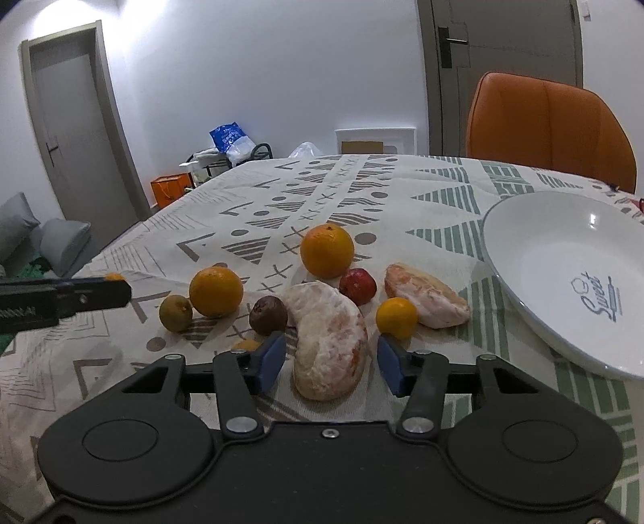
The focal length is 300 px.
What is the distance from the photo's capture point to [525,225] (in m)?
0.210

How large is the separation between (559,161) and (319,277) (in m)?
0.694

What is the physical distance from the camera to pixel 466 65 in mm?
1160

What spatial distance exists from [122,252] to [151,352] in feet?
0.705

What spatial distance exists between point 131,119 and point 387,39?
2.204 metres

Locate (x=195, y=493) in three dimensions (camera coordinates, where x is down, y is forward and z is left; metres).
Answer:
(0.038, 0.036, 0.023)

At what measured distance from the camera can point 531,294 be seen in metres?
0.173

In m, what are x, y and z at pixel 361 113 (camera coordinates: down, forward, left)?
(-0.858, 1.534, -0.170)

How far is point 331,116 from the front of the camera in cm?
160.1

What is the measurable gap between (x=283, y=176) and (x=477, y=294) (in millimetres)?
344

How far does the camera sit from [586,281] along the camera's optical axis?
17.1 centimetres

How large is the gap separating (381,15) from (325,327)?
1676mm

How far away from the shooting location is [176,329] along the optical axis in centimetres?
19.4

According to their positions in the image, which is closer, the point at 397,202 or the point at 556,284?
the point at 556,284

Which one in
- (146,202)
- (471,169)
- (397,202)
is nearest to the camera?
(397,202)

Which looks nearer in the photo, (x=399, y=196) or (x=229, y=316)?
(x=229, y=316)

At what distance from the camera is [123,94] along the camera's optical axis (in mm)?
1826

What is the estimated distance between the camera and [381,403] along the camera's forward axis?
14.0cm

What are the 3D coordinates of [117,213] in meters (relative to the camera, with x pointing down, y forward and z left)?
(-0.475, 2.200, 1.940)

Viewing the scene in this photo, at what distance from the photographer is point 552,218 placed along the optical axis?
0.211 m

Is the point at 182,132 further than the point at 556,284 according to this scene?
Yes

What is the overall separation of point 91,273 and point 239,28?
6.178ft

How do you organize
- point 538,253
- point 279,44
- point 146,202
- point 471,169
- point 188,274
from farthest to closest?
point 146,202, point 279,44, point 471,169, point 188,274, point 538,253
